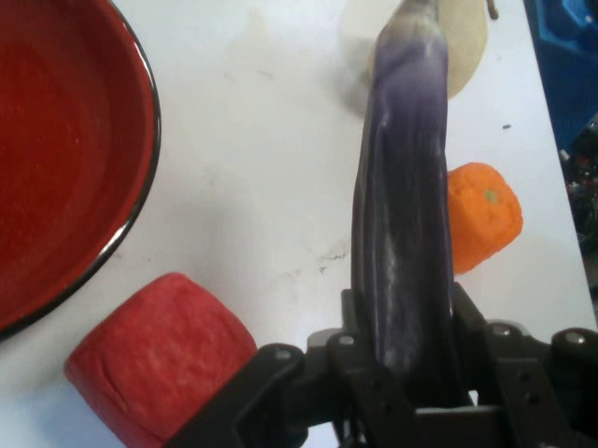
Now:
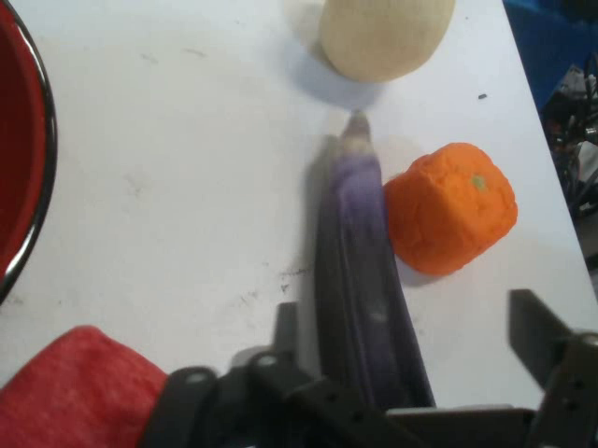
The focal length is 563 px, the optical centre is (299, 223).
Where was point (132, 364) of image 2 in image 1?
[212, 301]
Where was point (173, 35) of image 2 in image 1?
[249, 59]
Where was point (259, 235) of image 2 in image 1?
[305, 225]
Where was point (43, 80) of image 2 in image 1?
[152, 87]
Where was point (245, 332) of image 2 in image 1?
[289, 300]
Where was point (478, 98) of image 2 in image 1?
[503, 128]
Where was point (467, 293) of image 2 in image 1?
[476, 291]
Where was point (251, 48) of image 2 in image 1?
[311, 73]
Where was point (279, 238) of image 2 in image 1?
[322, 229]
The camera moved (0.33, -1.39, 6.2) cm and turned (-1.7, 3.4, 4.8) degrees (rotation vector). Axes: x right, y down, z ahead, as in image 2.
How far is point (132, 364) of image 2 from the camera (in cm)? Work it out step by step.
Match in image 1: (212, 301)
Lens distortion: small
With the camera's turn undone = (212, 301) rotated by (1.7, -3.4, -4.8) degrees = (184, 293)
Shift in y = 293 - 364 = -71 px
Pixels from centre = 293 - 223 = 70 px
Depth = (focal length × move down - pixels from centre × move ahead) / shift = (563 × (-1.39) - 70 × 6.2) / (-71) = (-782.57 - 434) / (-71) = -1216.57 / (-71) = 17.1 cm
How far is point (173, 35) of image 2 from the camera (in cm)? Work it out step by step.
Match in image 1: (249, 59)
Lens distortion: small
With the camera's turn undone = (249, 59) rotated by (1.7, -3.4, -4.8) degrees = (200, 46)
Shift in x = 200 - 173 = 27 px
Pixels from centre = 200 - 299 = -99 px
Depth = (focal length × move right - pixels from centre × move ahead) / shift = (563 × 0.33 - (-99) × 6.2) / 27 = (185.79 - (-613.8)) / 27 = 799.59 / 27 = 29.6 cm
